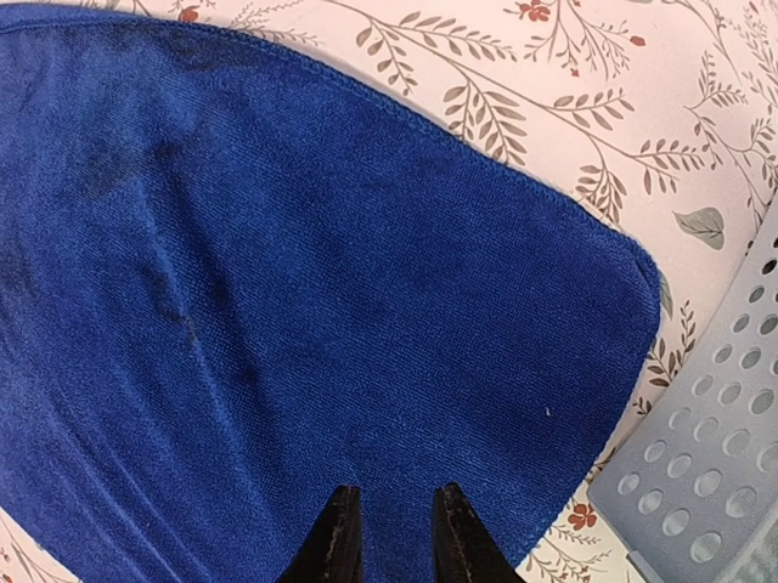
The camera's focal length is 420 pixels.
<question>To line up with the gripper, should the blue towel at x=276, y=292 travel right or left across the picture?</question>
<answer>right</answer>
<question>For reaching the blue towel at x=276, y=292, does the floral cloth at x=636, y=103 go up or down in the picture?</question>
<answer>down</answer>
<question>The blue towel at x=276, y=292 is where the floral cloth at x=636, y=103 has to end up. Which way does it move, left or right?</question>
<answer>left</answer>
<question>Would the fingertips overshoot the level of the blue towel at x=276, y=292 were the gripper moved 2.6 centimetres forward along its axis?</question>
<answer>no</answer>
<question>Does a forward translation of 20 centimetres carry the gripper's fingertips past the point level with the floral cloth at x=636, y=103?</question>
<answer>yes</answer>
